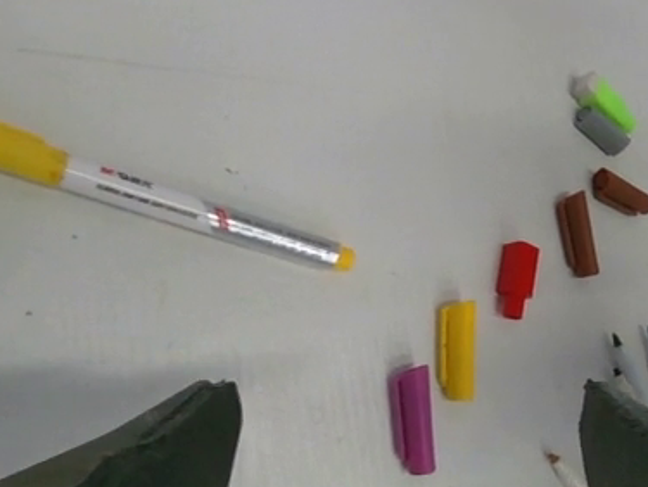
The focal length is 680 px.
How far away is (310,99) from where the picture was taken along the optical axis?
0.873 ft

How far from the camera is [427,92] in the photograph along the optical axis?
0.296m

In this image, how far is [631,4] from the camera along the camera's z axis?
0.385 metres

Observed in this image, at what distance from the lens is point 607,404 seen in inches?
4.68

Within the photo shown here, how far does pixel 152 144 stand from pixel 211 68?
0.119 ft

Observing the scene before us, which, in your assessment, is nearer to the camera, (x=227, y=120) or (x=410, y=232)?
(x=227, y=120)

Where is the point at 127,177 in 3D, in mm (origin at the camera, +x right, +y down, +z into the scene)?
(-60, -20, 219)

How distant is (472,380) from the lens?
0.269m

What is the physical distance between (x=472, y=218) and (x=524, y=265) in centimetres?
3.1

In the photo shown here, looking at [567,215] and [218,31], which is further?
[567,215]

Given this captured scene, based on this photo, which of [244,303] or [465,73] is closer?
[244,303]

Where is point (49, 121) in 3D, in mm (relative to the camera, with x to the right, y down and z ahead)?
(-82, -36, 219)

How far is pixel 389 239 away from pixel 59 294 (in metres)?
0.123

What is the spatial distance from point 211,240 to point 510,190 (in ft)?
0.479

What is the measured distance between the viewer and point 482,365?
0.930 feet

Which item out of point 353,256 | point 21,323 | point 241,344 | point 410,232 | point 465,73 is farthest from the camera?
point 465,73

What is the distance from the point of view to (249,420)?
0.755 feet

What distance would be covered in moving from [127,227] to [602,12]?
11.26 inches

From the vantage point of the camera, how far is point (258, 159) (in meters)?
0.251

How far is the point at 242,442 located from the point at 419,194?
124 mm

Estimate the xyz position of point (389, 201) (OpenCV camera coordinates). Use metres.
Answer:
(0.027, -0.017, 0.276)

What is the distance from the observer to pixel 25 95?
0.217 m

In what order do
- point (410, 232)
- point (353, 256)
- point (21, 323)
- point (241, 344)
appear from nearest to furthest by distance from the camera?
point (21, 323) < point (241, 344) < point (353, 256) < point (410, 232)
